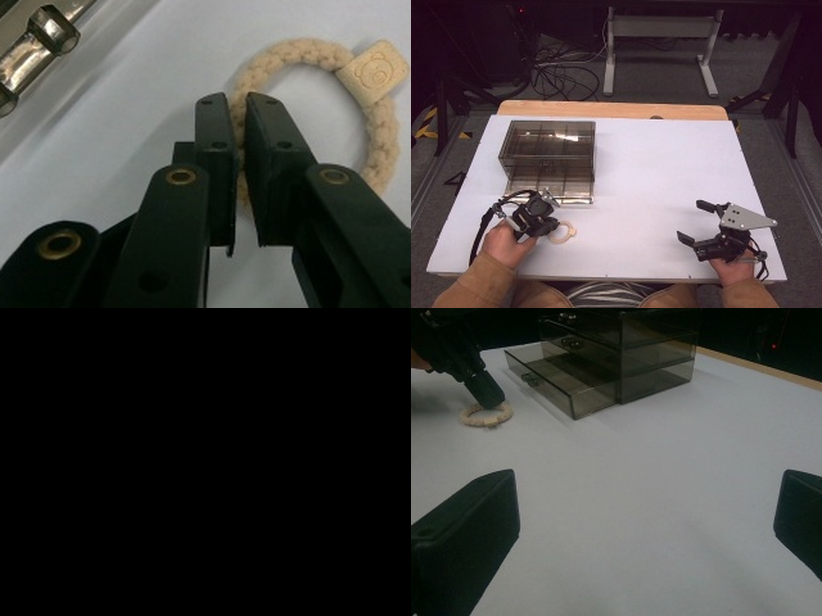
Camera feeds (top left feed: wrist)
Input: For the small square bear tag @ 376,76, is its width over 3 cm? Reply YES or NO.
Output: NO
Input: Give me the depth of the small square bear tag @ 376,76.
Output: 0.105 m or so.
